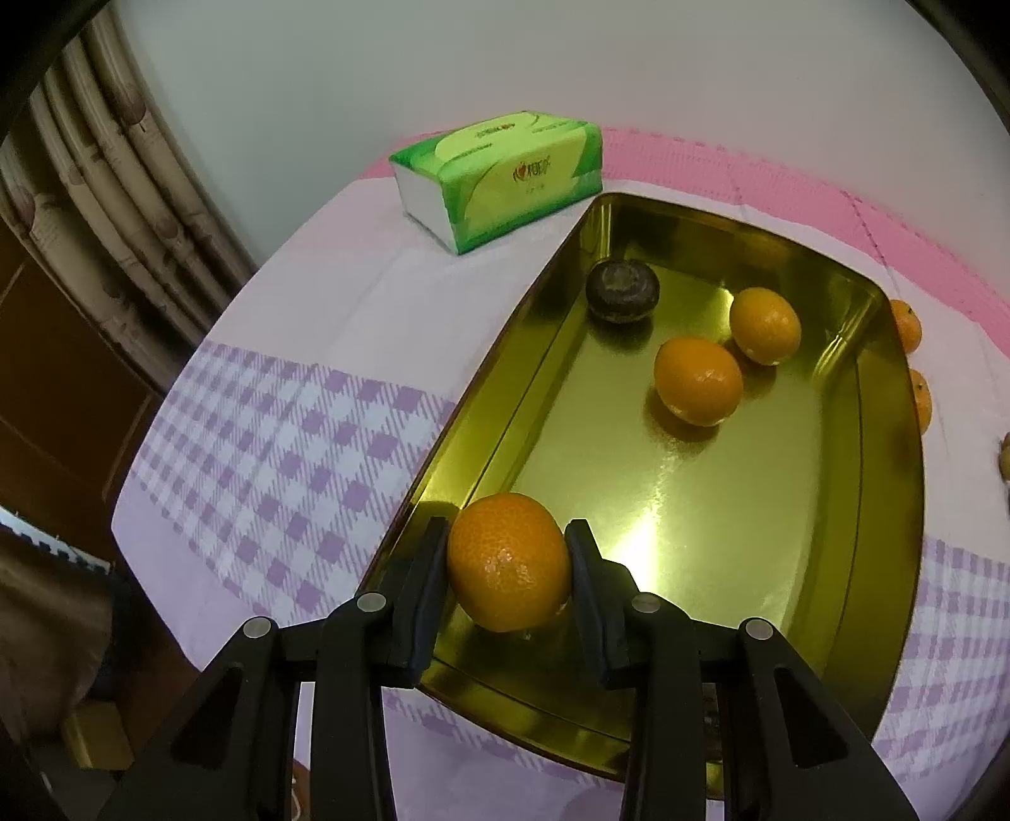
[request] Is the gripper opening of 0.05 m too narrow to fit around the orange mandarin?
[reply] No.
[request] If the robot picked up the green tissue pack and carried it over to the orange mandarin, would it move up or down in the image?
[reply] Down.
[request] How must the dark round fruit at <622, 293> translate in the camera frame (left/right, up/down, forward/back) to arrive where the orange mandarin at <508, 561> is? No need to be exact.
[reply] Left 0.06 m, down 0.10 m and back 0.08 m.
[request] Would getting the orange mandarin to the green tissue pack involve moving it closer to the camera or farther from the camera?
[reply] Farther.
